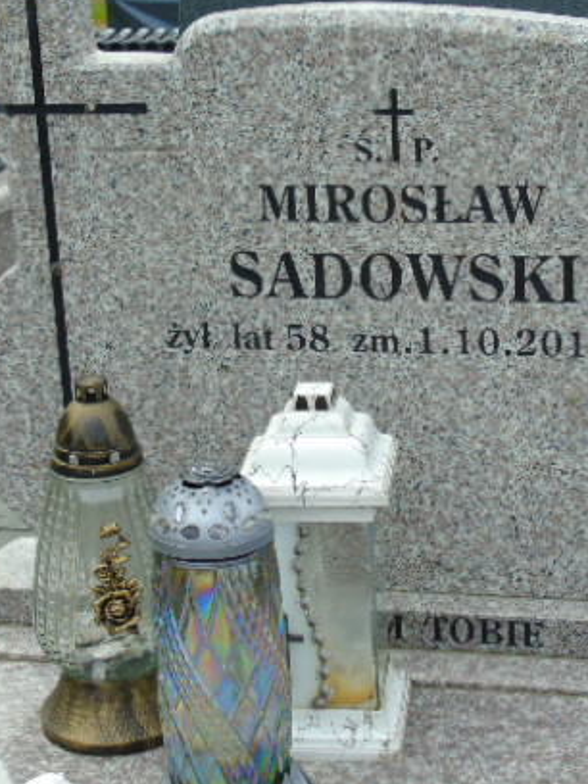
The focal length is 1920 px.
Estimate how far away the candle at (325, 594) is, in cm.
187.4
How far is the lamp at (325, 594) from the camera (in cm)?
187.4
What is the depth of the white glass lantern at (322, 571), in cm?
187.4
